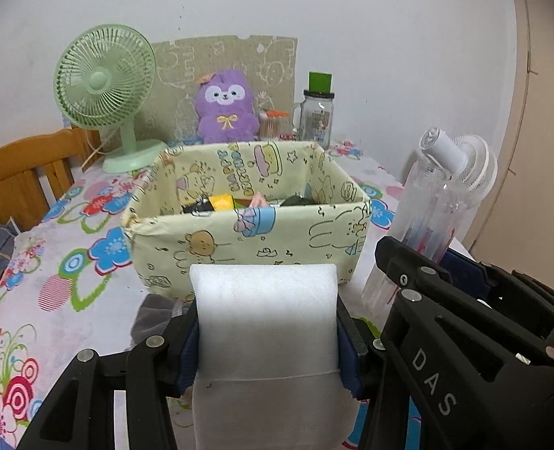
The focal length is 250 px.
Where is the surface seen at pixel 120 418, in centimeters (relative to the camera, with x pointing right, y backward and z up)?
(-11.7, -11.5, -14.8)

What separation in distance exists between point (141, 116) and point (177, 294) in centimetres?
57.0

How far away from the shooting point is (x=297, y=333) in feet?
0.290

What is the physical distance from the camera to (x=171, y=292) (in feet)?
0.644

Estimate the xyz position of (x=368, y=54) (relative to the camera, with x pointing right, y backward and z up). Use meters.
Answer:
(0.270, -0.556, 0.495)

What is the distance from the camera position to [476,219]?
3.286 ft

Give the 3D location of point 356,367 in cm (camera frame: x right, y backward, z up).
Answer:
(2.6, -6.7, -4.5)

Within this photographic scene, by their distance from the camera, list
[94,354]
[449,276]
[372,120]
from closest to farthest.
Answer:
1. [94,354]
2. [449,276]
3. [372,120]

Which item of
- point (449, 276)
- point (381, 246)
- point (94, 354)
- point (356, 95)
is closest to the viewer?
point (94, 354)

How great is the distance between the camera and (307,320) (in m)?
0.091

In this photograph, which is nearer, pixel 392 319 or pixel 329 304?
pixel 392 319

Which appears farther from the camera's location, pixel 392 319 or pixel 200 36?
pixel 200 36

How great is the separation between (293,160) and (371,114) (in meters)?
0.531

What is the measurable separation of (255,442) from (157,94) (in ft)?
2.287

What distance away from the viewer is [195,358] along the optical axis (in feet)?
0.260

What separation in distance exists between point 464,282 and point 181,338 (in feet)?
0.442

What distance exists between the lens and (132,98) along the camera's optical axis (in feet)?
1.183

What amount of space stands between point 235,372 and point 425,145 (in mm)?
788

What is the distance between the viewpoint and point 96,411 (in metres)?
0.039

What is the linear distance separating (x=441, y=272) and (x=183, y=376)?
0.105 meters

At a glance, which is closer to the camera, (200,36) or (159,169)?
(159,169)

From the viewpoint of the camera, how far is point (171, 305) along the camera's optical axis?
0.171m

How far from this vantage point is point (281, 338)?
3.43 inches
